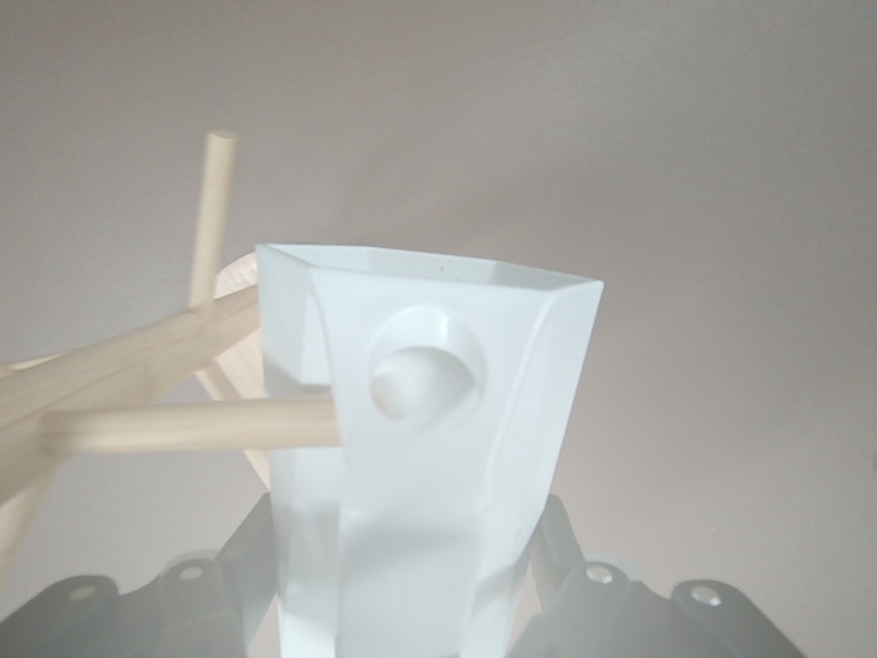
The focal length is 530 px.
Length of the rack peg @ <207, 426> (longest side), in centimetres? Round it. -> 6 centimetres
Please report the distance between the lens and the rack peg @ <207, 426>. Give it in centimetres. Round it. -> 11 centimetres
